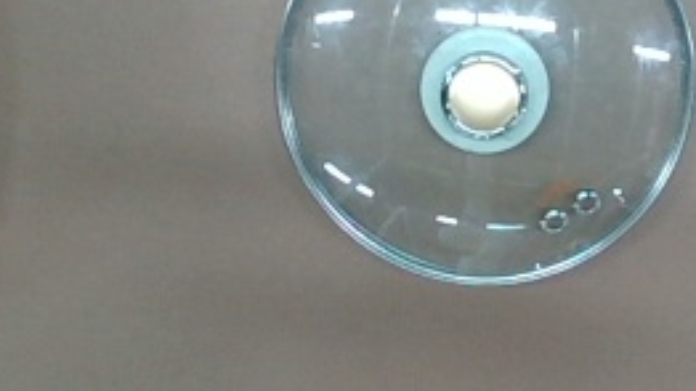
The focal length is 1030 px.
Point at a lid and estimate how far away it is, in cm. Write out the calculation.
Location: (487, 59)
Opposite edges: (277, 78), (692, 78)
Size in pixels = 692 - 277 = 415 px
Physical size: about 24.0 cm
Distance = focal length * physical size / size in pixels = 1030 * 24.0 / 415 = 59.6 cm
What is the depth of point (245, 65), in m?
0.601
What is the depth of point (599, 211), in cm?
60.6
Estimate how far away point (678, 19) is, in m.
0.588
